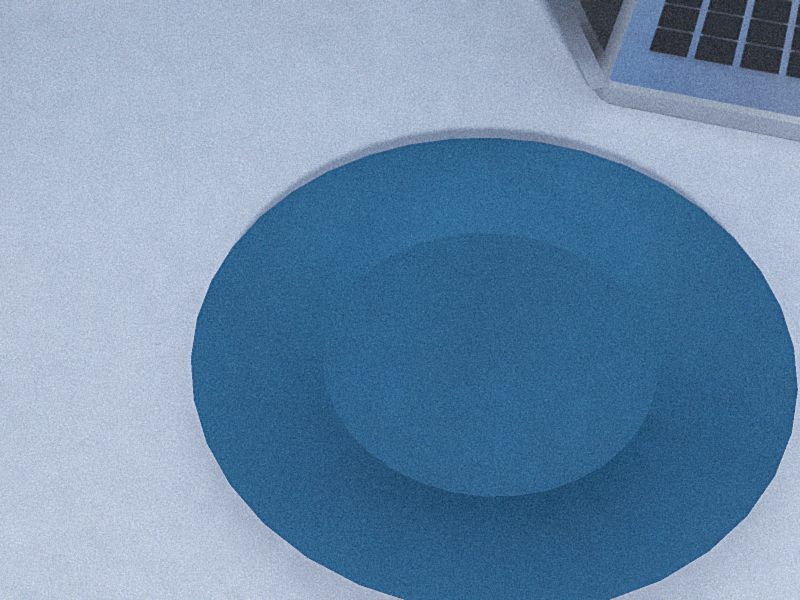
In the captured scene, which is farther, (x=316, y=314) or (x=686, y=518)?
(x=316, y=314)

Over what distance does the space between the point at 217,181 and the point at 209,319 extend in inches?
3.37

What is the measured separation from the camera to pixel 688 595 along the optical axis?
0.309 m

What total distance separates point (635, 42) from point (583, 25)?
1.65 inches

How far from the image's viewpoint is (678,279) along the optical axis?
0.375m

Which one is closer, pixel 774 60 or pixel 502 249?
pixel 502 249

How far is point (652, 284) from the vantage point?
1.240ft

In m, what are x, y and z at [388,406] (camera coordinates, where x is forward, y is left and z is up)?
(0.350, 0.004, -0.035)

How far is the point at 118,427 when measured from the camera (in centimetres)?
35.1

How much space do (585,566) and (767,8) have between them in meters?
0.291

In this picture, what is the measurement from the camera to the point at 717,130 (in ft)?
1.453

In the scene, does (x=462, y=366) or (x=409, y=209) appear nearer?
(x=462, y=366)

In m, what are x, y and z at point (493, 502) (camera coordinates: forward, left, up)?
(0.324, -0.028, -0.061)

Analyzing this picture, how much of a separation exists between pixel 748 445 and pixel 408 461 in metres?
0.104

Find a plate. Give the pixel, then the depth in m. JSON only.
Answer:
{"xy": [494, 373], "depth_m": 0.358}

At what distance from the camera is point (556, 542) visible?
0.309 m

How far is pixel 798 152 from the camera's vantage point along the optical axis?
1.421ft

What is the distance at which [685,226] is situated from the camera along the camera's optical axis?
1.275 ft
